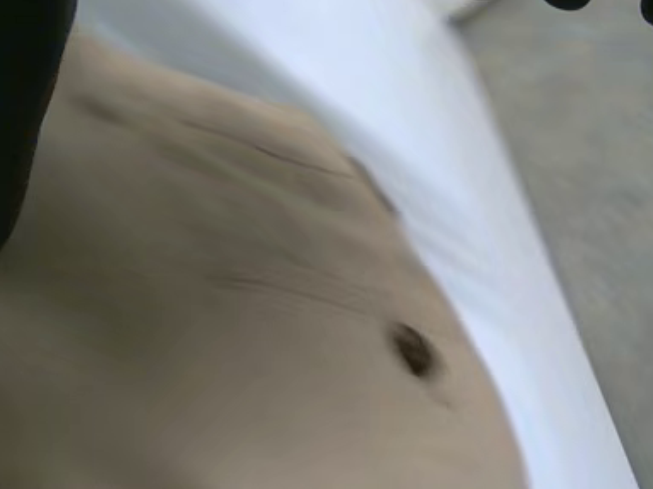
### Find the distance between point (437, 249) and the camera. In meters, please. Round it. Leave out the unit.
0.44

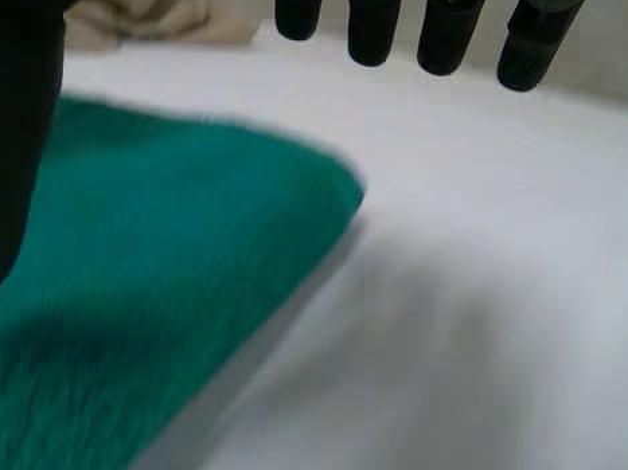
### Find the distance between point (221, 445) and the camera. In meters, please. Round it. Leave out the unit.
0.15

